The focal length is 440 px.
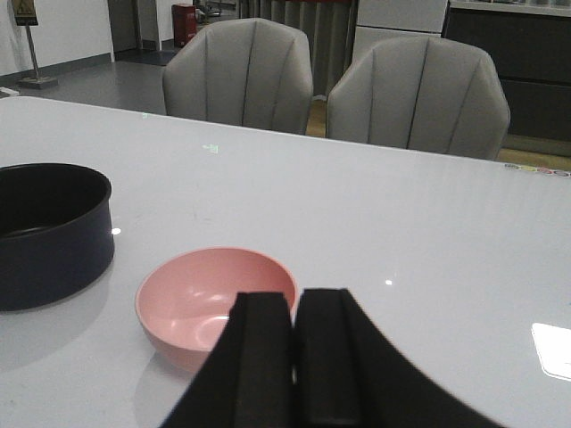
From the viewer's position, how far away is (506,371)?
390mm

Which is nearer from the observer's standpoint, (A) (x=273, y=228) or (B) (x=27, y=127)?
(A) (x=273, y=228)

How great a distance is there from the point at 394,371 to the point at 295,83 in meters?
1.269

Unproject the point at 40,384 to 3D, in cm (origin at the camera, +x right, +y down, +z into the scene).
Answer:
(-19.2, 14.3, 35.1)

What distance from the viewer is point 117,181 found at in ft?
2.236

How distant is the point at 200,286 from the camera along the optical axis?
16.55 inches

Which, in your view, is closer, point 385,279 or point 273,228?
point 385,279

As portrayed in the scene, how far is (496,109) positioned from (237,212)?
0.824 metres

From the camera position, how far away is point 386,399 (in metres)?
0.071

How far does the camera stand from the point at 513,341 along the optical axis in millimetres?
423

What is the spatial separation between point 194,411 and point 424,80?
131.3 cm

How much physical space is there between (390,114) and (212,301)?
1.007 meters

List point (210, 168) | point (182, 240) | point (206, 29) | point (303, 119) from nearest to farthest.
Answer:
1. point (182, 240)
2. point (210, 168)
3. point (303, 119)
4. point (206, 29)

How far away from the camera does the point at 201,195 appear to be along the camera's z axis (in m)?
0.656

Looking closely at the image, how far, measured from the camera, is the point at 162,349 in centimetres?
33.4

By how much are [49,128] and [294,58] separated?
2.362 ft

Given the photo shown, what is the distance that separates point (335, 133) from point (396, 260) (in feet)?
2.512

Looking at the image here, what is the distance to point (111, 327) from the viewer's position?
1.343 ft

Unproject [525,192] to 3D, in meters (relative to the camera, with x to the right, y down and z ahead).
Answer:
(0.396, -0.019, 0.725)

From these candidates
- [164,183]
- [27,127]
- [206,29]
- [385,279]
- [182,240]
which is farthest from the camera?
[206,29]

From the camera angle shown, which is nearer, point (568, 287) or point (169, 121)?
point (568, 287)

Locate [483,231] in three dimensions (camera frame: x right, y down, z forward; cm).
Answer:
(27.5, 3.8, 60.7)

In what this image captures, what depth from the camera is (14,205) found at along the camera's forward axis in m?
0.518
